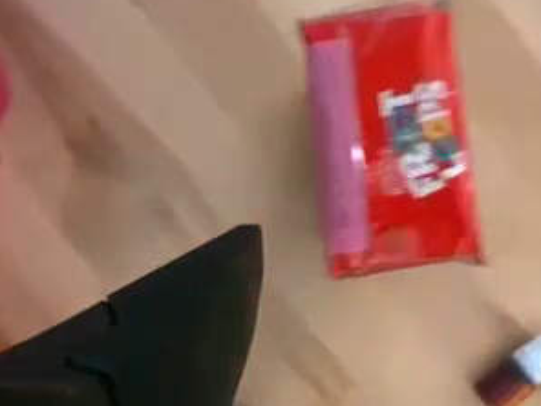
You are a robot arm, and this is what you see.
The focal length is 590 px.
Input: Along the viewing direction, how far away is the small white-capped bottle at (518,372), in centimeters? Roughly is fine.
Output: 26 centimeters
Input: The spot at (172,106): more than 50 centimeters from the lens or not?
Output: No
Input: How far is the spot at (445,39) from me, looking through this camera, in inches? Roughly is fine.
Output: 6 inches
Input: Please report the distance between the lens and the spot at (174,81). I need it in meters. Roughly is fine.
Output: 0.28 meters
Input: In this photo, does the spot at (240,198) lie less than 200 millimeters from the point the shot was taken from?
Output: No
